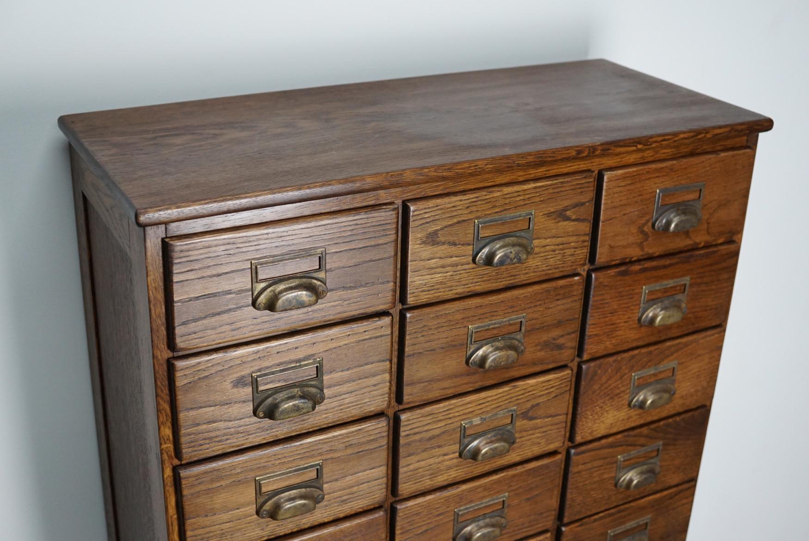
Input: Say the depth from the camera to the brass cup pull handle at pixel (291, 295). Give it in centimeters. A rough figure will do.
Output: 161 cm
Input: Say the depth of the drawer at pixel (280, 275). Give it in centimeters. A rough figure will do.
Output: 161 cm
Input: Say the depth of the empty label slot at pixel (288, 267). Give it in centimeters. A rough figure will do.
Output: 161 cm
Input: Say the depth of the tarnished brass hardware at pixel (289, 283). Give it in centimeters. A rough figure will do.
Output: 162 cm
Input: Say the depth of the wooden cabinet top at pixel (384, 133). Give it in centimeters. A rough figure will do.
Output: 176 cm
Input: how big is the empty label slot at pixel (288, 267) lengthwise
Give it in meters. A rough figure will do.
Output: 0.07 m
